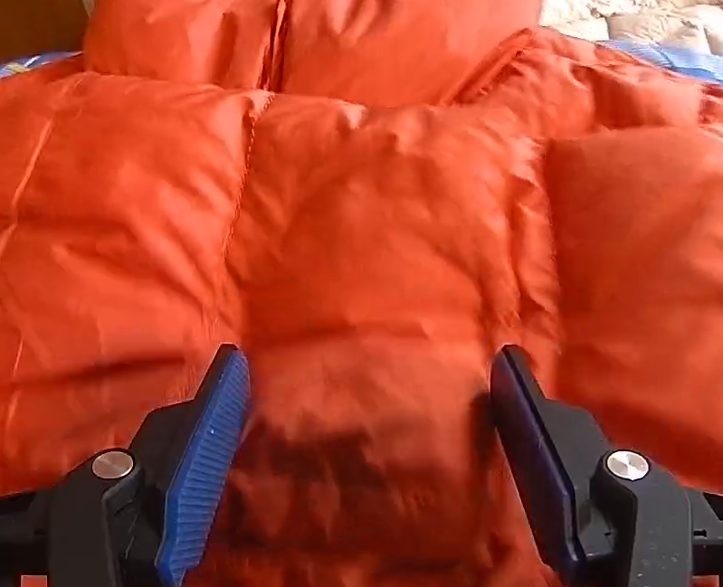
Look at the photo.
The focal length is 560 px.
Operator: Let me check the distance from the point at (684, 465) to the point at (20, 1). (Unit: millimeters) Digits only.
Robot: 1550
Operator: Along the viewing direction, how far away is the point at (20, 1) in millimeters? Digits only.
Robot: 1077
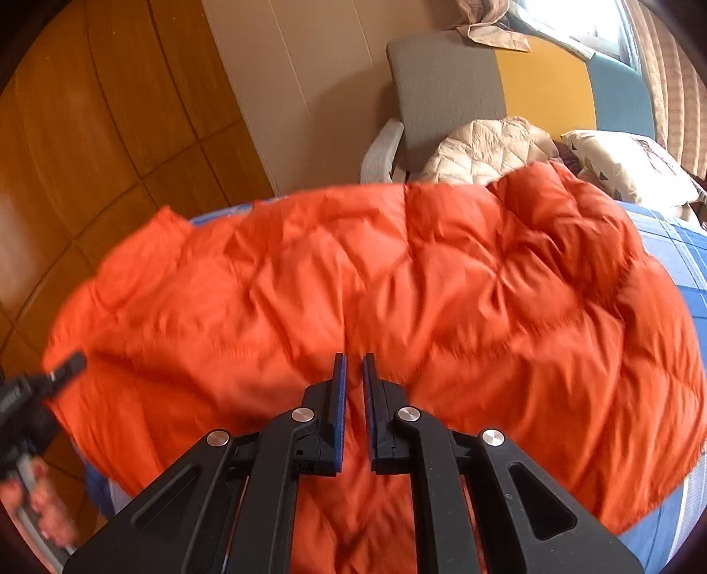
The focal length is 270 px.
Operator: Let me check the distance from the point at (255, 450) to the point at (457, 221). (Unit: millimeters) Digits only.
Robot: 178
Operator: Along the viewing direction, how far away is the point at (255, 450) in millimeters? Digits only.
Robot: 67
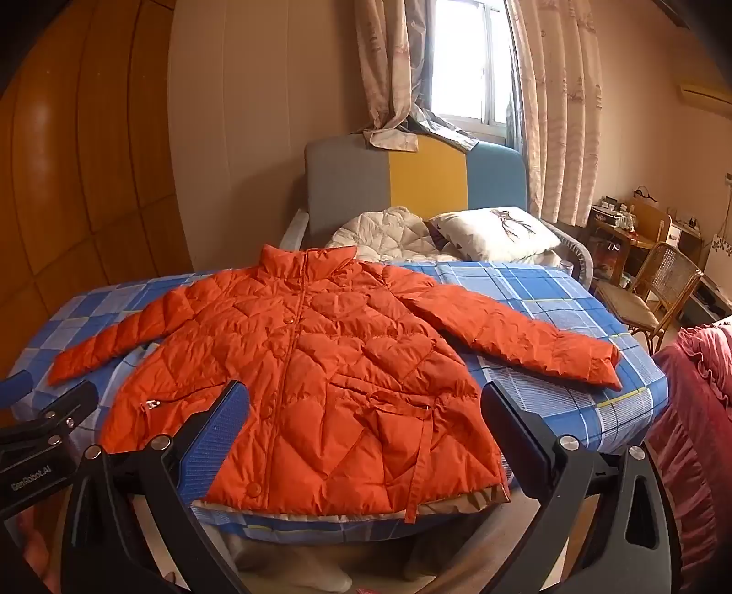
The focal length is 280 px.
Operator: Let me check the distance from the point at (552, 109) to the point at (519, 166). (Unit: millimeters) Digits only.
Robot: 445
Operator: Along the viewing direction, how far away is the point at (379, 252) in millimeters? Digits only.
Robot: 1061
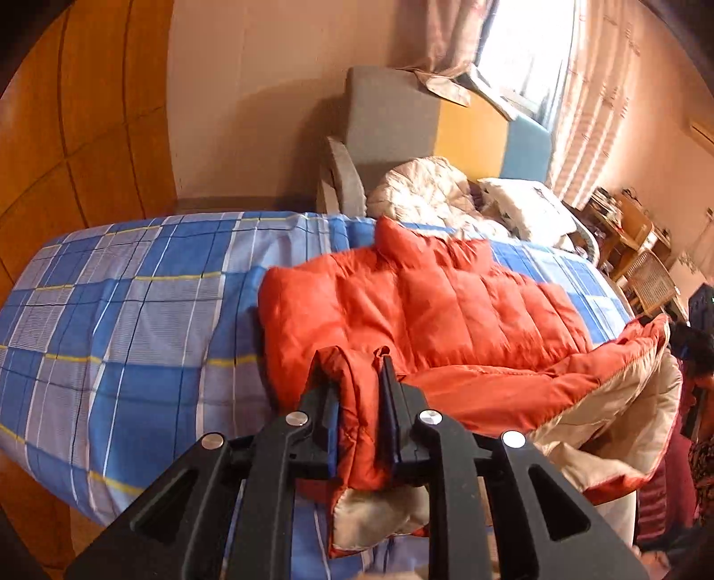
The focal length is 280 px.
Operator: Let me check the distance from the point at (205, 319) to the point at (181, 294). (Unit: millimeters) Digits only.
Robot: 68
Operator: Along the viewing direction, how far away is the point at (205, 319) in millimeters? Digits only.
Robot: 329
